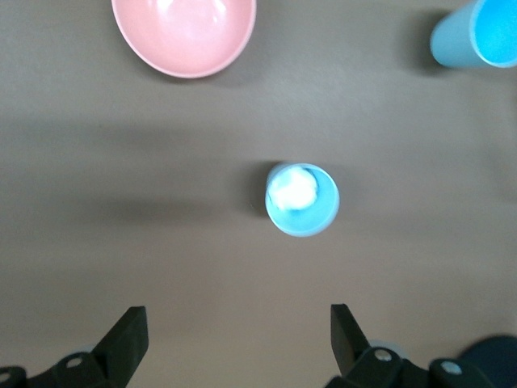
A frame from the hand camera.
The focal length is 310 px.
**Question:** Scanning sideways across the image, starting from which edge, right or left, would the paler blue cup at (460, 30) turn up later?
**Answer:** left

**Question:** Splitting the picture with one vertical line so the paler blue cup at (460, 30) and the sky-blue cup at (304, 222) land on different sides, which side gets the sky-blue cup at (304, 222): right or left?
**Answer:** left

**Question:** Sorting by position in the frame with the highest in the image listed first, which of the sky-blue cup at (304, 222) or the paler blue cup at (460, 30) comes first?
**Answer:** the paler blue cup

